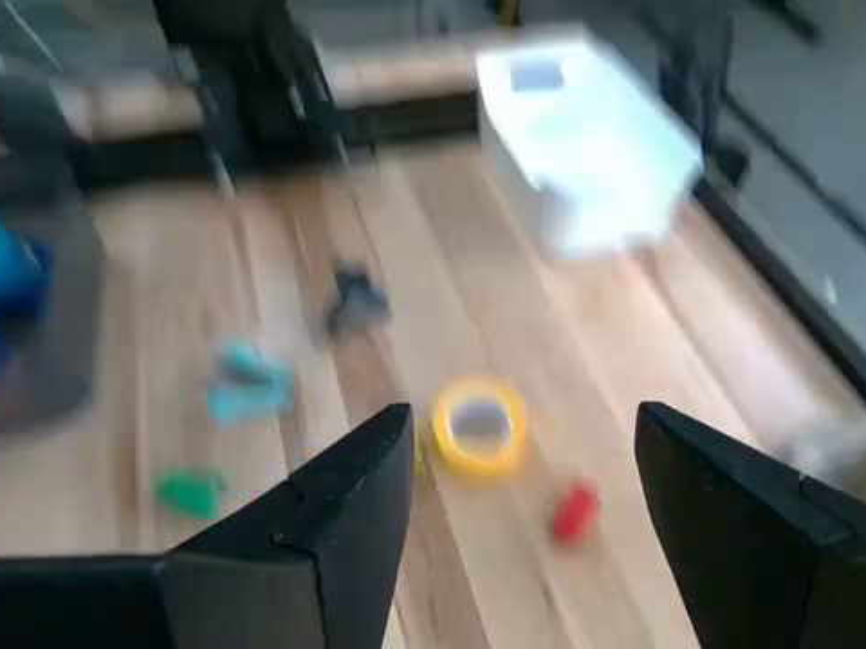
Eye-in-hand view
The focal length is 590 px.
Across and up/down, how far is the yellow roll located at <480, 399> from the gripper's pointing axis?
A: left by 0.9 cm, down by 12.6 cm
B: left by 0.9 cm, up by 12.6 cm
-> A
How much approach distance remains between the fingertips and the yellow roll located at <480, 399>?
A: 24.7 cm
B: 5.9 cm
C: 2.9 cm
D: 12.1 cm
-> A
